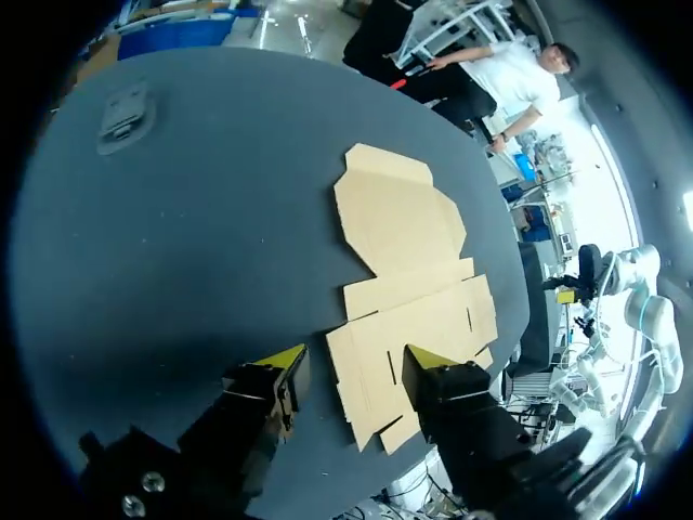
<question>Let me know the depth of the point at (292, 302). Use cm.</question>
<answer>The camera is 20.0 cm from the point at (292, 302).</answer>
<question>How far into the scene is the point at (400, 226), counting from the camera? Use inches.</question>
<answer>Approximately 11.8 in.</answer>
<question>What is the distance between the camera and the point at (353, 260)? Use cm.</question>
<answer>About 24.7 cm.</answer>
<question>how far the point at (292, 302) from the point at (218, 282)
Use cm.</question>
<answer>It comes to 7.0 cm.</answer>
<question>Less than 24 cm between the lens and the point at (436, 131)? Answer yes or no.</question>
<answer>no</answer>
